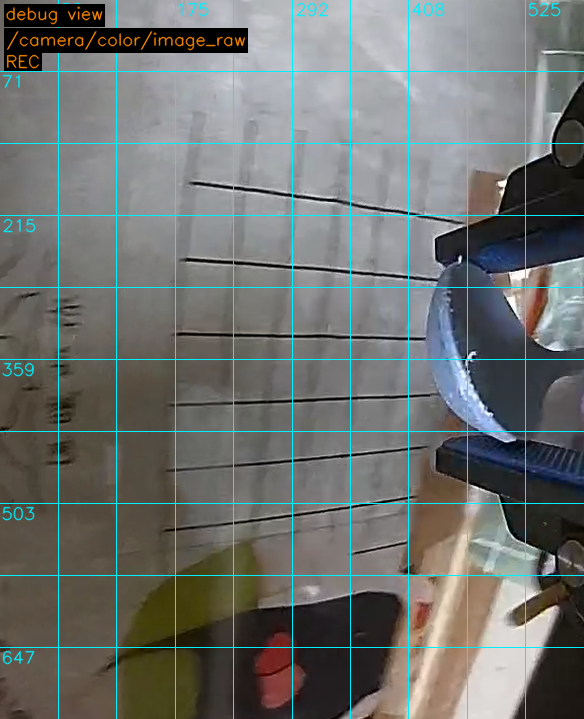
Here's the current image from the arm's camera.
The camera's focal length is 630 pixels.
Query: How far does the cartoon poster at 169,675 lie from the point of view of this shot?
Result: 39.8 cm
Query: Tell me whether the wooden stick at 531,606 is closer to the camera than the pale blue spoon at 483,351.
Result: nope
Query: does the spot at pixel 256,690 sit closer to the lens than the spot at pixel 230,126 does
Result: nope
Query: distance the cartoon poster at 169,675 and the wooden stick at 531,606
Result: 25.1 cm
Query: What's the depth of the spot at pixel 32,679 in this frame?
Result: 34.9 cm
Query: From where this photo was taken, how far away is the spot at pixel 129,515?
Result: 35.1 cm
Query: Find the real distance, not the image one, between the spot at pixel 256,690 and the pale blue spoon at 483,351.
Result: 42.7 cm
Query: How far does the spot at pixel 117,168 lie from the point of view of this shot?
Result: 29.6 cm
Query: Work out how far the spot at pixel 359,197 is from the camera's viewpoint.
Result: 36.4 cm
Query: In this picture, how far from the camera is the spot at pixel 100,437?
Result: 33.0 cm
